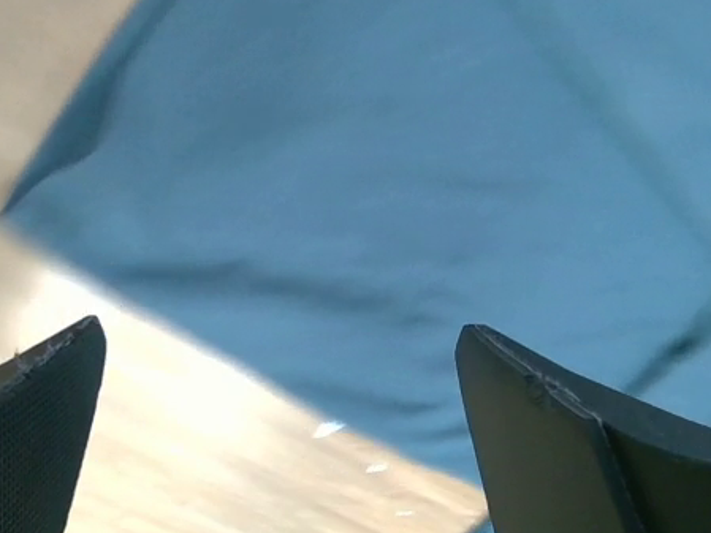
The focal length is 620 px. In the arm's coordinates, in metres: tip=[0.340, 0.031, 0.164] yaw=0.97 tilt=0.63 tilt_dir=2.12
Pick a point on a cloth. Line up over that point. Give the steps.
Cloth: at (401, 109)
Spot straight below the gripper: (192, 202)
Error right in the image: about 0.104 m
Error up in the image: about 0.041 m
Image right, in the arm's axes = (cos(yaw), sin(yaw)) = (cos(0.97), sin(0.97)) = (0.565, 0.825)
Image up, in the arm's axes = (-sin(yaw), cos(yaw)) = (-0.825, 0.565)
Move = error right * image right + error up * image up = 0.104 * (0.565, 0.825) + 0.041 * (-0.825, 0.565) = (0.025, 0.109) m
Goal = tip + move = (0.340, 0.031) + (0.025, 0.109) = (0.365, 0.140) m
Distance to move = sqrt(0.025^2 + 0.109^2) = 0.112 m
Lined up before the move (within 0.02 m)? 0.112 >= 0.02, so no
